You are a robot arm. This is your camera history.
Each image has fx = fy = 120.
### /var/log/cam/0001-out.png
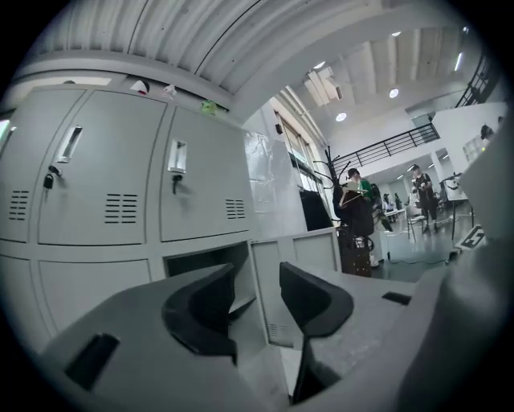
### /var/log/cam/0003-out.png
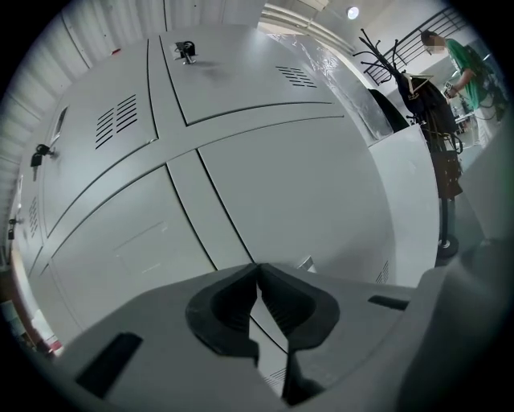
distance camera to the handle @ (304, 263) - 0.129 meters
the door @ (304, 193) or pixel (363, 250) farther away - Pixel (363, 250)
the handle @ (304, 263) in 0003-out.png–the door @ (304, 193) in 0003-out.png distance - 0.081 meters
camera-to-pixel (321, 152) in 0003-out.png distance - 0.139 meters
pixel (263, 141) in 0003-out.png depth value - 0.118 meters
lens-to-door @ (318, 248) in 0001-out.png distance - 0.287 meters
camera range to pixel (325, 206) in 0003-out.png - 0.132 meters
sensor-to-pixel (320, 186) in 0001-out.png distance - 4.433 meters
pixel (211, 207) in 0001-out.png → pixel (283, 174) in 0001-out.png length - 0.534 meters
